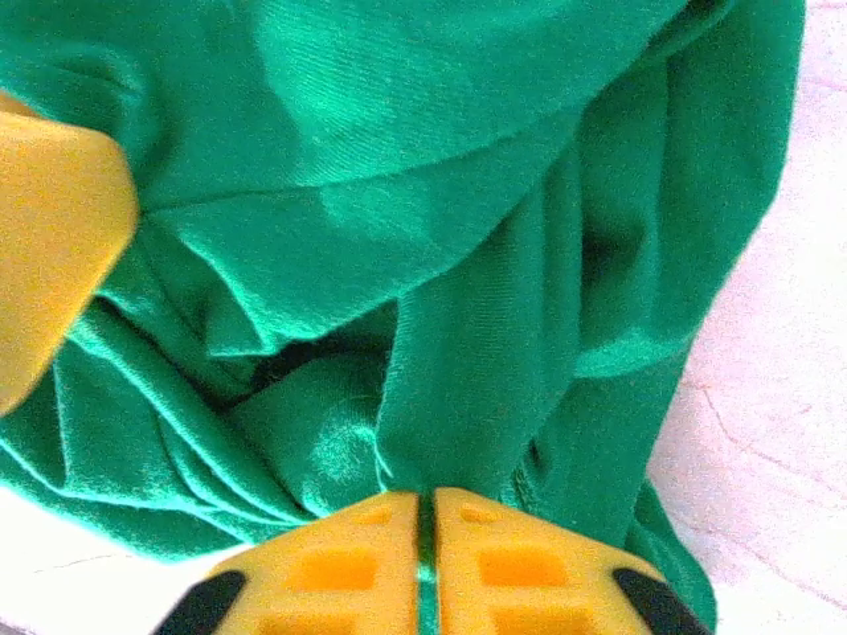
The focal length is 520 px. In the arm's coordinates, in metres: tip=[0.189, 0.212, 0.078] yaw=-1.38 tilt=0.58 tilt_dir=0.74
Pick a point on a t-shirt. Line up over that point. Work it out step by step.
T-shirt: at (489, 330)
Spot straight below the gripper: (498, 441)
Gap right in the picture ≈ 0.011 m
Gap up in the picture ≈ 0.034 m
Picture right, in the arm's axes = (cos(yaw), sin(yaw)) = (cos(-1.38), sin(-1.38)) = (0.190, -0.982)
Picture up, in the arm's axes = (-sin(yaw), cos(yaw)) = (0.982, 0.190)
Move = gap right * picture right + gap up * picture up = 0.011 * (0.190, -0.982) + 0.034 * (0.982, 0.190) = (0.035, -0.004) m
New position = tip + move = (0.189, 0.212) + (0.035, -0.004) = (0.224, 0.208) m
Length of the move = sqrt(0.035^2 + (-0.004)^2) = 0.035 m
Lined up before the move (within 0.02 m)? 0.035 >= 0.02, so no
